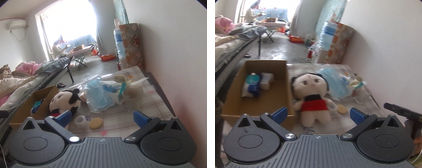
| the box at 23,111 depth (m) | 0.405 |
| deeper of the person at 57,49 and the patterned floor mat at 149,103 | person |
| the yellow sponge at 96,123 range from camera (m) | 0.333 |
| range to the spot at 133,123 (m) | 0.296 |
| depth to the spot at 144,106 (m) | 0.346 |
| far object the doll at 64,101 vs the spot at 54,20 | spot at 54,20 |
